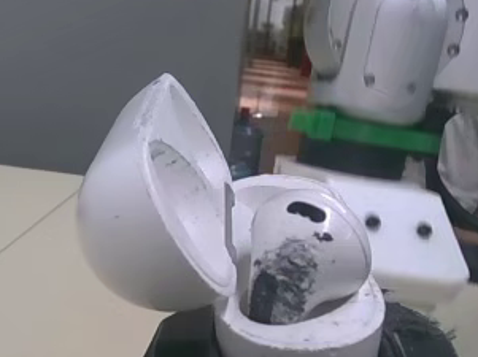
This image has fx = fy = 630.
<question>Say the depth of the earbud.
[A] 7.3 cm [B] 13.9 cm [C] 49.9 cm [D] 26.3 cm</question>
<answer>A</answer>
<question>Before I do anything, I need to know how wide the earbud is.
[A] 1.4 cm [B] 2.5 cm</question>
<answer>A</answer>
